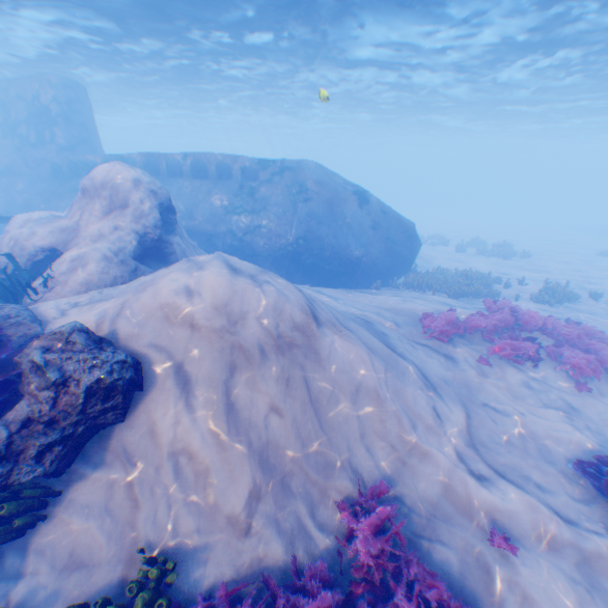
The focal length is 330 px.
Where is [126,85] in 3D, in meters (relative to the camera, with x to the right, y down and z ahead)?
(-15.50, -19.00, 29.42)

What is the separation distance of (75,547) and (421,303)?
1229 centimetres

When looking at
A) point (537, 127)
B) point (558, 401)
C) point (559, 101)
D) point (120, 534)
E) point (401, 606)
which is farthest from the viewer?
point (537, 127)

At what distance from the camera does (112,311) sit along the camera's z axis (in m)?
6.19

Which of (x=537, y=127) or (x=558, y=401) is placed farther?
(x=537, y=127)

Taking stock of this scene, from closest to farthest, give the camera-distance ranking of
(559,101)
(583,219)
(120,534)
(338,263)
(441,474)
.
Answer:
(120,534), (441,474), (338,263), (559,101), (583,219)

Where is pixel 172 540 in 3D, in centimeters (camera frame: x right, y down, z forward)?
(-192, 346, 481)

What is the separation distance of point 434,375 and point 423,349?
1261 mm

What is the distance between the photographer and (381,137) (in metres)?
60.5

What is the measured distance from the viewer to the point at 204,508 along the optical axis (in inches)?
196

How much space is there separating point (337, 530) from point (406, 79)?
2932 cm

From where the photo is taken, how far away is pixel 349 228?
616 inches

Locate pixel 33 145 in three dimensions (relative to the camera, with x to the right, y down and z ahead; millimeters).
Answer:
(-17115, -9998, 21344)

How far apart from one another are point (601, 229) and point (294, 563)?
198 feet

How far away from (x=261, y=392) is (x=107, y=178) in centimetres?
965

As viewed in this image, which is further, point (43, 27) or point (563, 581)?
point (43, 27)

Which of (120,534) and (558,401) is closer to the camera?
(120,534)

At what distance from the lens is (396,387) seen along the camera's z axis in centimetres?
717

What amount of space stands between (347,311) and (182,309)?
6.02 meters

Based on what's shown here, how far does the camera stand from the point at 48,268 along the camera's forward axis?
11057mm

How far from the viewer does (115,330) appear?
19.3 feet

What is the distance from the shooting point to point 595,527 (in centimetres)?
588

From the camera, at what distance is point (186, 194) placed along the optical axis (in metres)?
16.9
